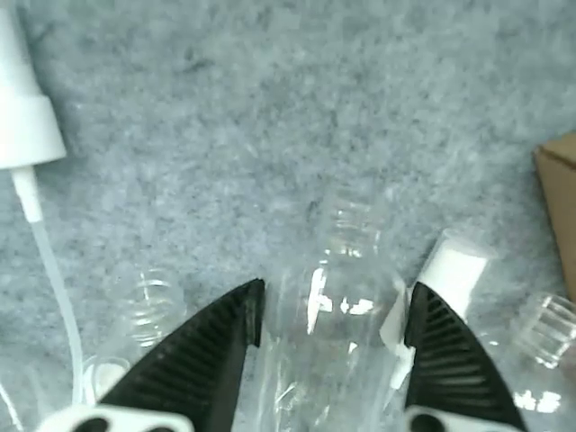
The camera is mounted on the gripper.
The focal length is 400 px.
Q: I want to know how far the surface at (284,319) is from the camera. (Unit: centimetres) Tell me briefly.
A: About 13.5 centimetres.
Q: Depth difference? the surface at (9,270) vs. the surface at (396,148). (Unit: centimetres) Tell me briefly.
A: 2.1 centimetres behind.
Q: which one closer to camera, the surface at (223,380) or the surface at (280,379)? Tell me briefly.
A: Closer: the surface at (223,380)
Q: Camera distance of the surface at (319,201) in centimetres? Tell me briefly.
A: 12.7 centimetres from the camera.
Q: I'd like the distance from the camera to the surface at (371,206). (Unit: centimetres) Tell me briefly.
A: Depth: 12.7 centimetres.
